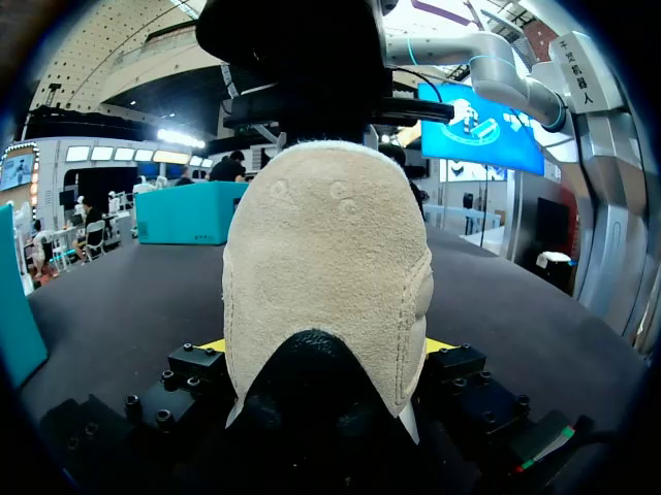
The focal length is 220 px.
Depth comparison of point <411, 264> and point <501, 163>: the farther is point <501, 163>.
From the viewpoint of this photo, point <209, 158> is 546.8cm away.
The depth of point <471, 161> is 123.1cm.
